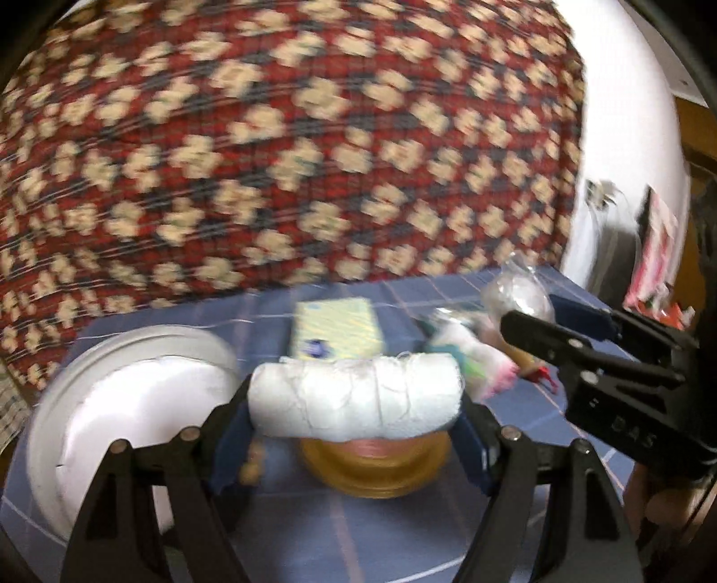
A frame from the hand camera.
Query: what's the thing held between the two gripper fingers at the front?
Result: a rolled-up white cloth bundle
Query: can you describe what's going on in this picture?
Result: a black gripper is holding a white rolled-up bundle over a surface covered in blue checked cloth. there's a big round pale container on the left, a yellowish box and a gold-coloured round object in the middle, and some colourful bits on the right. a red patterned fabric hangs behind it all, next to a white wall.
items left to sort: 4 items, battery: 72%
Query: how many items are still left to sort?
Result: 4 items
Query: Quick one: depth of the point at (x=376, y=467)?
Result: I'd say 16.0cm.
Query: What is the distance between the camera and the blue checked sheet at (x=403, y=538)?
Result: About 14.7cm from the camera.
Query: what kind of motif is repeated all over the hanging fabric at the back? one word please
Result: flowers
